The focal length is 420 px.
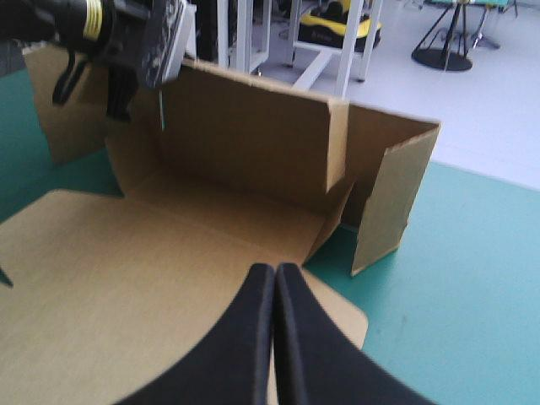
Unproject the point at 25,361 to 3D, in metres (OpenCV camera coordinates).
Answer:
(-0.232, 0.171, 0.401)

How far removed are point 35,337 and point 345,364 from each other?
0.45m

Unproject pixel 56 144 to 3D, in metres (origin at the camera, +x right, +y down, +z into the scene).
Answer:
(-0.327, -0.059, 0.645)

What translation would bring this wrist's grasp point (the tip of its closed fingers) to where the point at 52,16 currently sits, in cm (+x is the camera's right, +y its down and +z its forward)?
(-18.3, -17.2, 23.2)

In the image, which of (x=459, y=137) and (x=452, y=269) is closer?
(x=452, y=269)

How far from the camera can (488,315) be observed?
496 mm

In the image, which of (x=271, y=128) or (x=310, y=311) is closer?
(x=310, y=311)

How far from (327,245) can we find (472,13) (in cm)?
432.1

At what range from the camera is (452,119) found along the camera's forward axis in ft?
9.03

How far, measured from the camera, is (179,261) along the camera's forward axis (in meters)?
0.52

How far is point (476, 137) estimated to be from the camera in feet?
8.46

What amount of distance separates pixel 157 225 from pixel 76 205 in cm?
12.0

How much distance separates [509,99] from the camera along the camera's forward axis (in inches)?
120.31

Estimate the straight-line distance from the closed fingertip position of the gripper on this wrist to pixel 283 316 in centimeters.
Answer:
3.1

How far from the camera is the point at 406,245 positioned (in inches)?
22.75

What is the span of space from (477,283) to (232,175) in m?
0.36

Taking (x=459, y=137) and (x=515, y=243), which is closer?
(x=515, y=243)

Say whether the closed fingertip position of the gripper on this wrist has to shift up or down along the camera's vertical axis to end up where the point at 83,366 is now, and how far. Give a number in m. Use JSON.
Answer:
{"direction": "down", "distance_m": 0.144}

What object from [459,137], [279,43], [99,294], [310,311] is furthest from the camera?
[279,43]

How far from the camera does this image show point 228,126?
53.7cm

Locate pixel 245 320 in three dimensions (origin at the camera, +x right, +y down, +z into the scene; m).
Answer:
(-0.005, 0.028, 0.086)

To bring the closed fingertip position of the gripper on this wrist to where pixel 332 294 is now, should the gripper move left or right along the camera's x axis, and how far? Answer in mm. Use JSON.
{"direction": "right", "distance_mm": 75}

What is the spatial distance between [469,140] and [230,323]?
108.61 inches

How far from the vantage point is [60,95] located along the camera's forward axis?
0.45m

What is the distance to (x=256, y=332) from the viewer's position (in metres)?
0.08

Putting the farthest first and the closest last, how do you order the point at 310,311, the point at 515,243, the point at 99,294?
the point at 515,243 → the point at 99,294 → the point at 310,311
